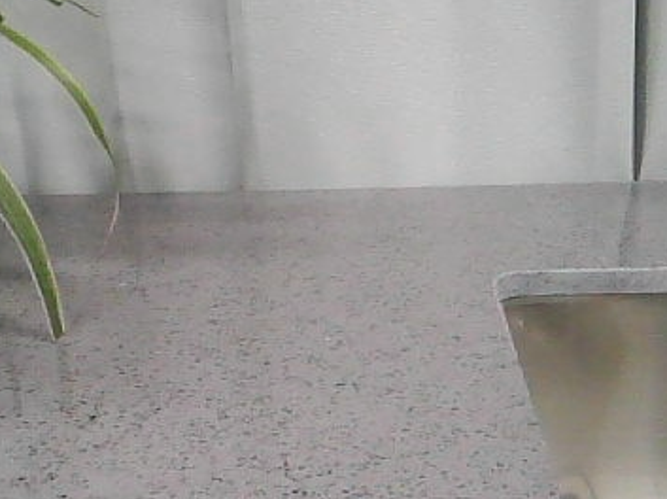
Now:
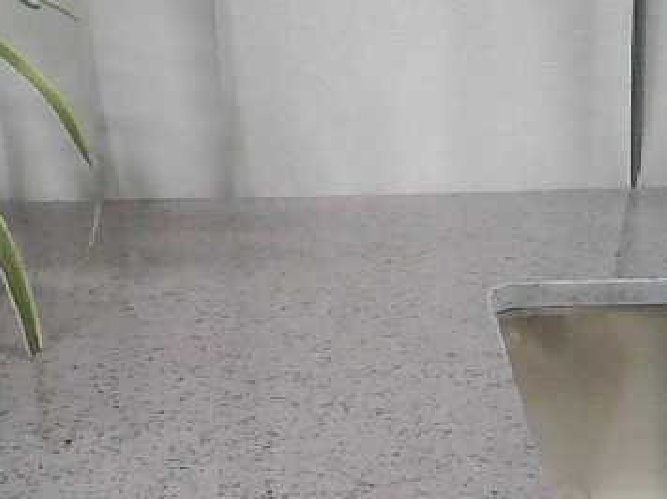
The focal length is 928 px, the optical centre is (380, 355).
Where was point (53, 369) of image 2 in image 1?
[76, 351]
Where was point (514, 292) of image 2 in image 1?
[519, 280]
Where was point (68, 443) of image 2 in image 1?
[93, 418]
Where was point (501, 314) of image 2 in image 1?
[506, 301]
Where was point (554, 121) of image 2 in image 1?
[559, 116]
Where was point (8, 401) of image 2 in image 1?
[34, 380]
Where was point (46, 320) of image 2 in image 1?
[67, 305]
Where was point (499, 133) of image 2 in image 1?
[505, 127]
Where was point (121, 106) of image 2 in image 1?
[137, 101]
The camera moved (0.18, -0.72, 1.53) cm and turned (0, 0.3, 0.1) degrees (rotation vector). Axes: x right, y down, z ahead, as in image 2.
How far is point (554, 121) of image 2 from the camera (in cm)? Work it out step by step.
Same point in image 1: (559, 116)
Lens distortion: small
Corrected for the turn = (559, 116) rotated by (0, -0.3, -0.1) degrees = (554, 116)
Parallax in y = 116 - 121 = -5 px, too small to triangulate
Depth by eye ~ 61.0 cm
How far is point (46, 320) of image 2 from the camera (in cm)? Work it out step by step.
Same point in image 1: (67, 305)
Lens distortion: small
Corrected for the turn = (67, 305) rotated by (0, -0.3, -0.1) degrees = (61, 305)
Parallax in x = 61 - 46 = 15 px
Pixels from centre = 61 - 380 = -319 px
Depth = (focal length * move right - pixels from centre * move ahead) / parallax = (928 * 0.18 - (-319) * 1.53) / 15 = (167.04 - (-488.07)) / 15 = 655.11 / 15 = 43.7 cm
